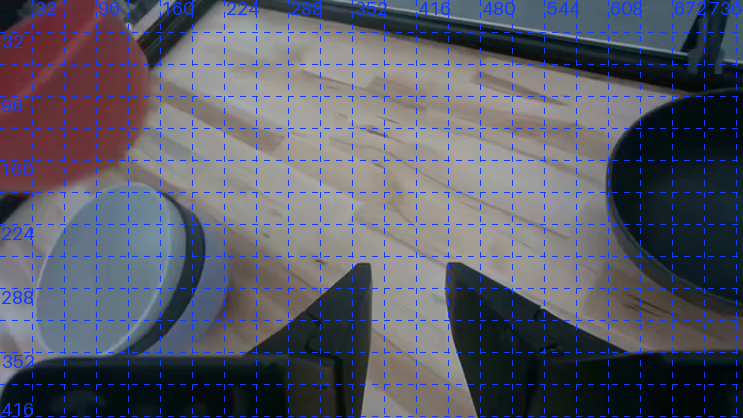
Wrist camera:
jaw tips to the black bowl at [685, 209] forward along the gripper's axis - 165 mm
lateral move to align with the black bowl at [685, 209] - right by 221 mm
